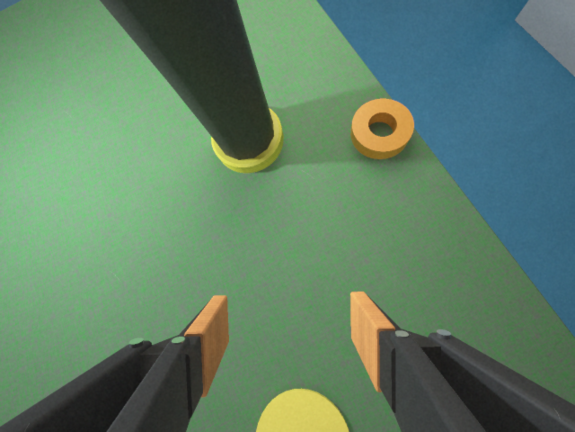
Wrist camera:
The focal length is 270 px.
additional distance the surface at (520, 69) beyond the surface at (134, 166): 0.91m
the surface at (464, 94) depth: 1.28m
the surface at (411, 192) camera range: 0.31m
